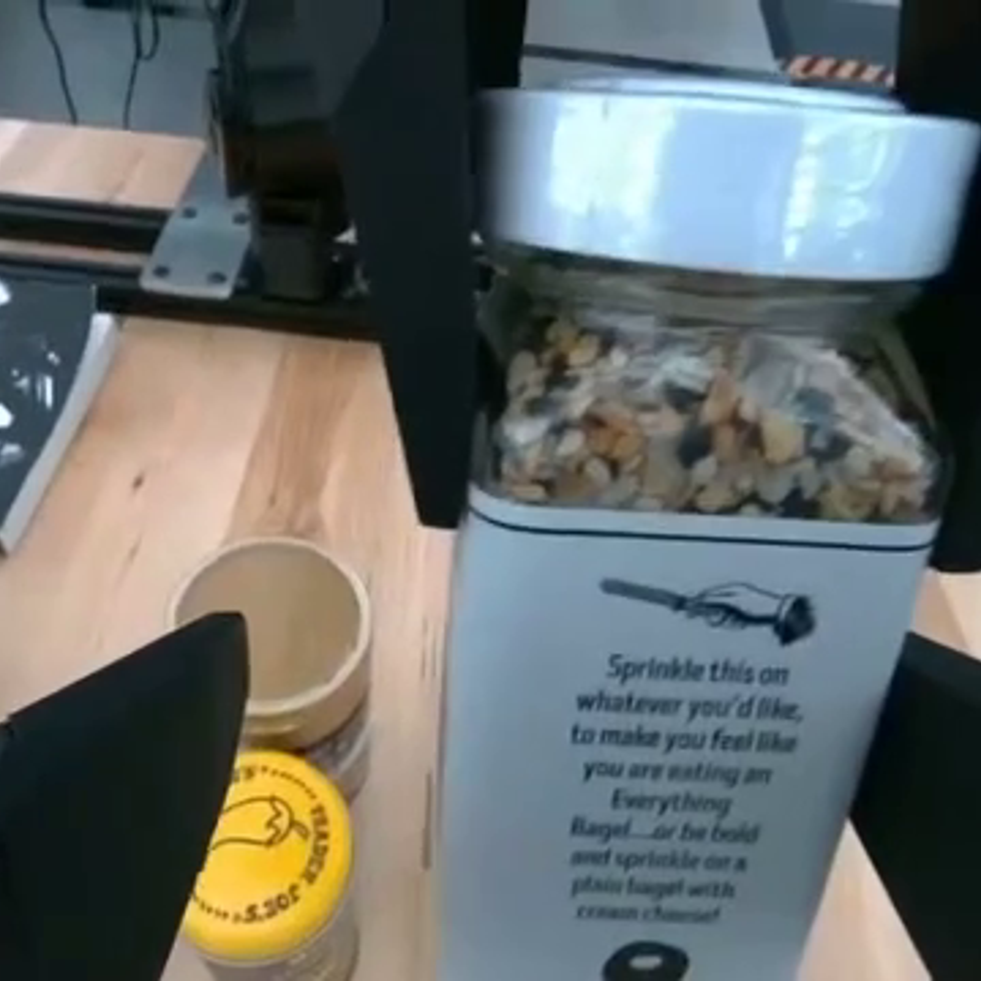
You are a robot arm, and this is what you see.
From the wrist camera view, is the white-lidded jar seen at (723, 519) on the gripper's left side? No
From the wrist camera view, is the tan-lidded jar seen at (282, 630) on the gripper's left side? Yes
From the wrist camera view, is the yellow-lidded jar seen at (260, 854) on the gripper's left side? Yes
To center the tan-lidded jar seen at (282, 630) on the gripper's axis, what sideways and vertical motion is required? Left: 5.6cm; down: 6.4cm
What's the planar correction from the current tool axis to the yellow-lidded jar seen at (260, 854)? Left: 5.4cm; down: 9.6cm
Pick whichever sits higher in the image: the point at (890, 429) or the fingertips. The point at (890, 429)
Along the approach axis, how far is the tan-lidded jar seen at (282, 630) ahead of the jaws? 12.5cm
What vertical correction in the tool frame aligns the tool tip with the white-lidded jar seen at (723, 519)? Up: 2.9cm
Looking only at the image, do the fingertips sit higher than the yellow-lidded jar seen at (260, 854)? Yes
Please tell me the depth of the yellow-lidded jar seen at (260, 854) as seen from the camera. 21.1cm
